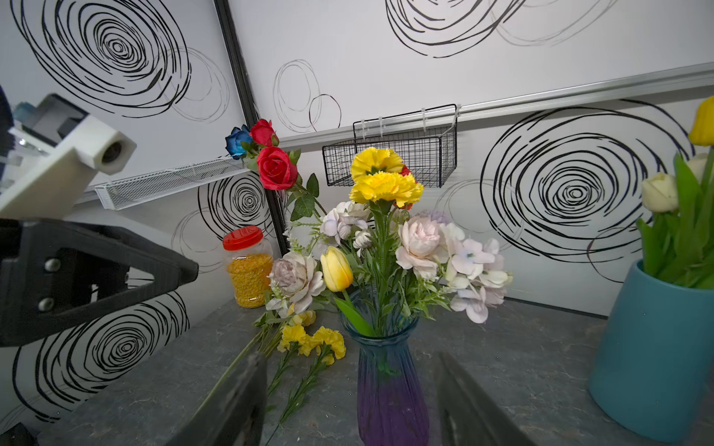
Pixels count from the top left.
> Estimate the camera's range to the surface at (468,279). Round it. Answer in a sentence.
In camera coordinates, the surface at (468,279) has a depth of 0.24 metres.
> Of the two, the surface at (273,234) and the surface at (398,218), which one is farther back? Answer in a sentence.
From the camera's viewpoint, the farther of the surface at (273,234) and the surface at (398,218) is the surface at (273,234).
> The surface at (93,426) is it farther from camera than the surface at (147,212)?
No
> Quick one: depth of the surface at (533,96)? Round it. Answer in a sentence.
The surface at (533,96) lies at roughly 0.46 metres from the camera.
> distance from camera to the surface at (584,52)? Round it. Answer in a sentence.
The surface at (584,52) appears at a camera distance of 0.43 metres.
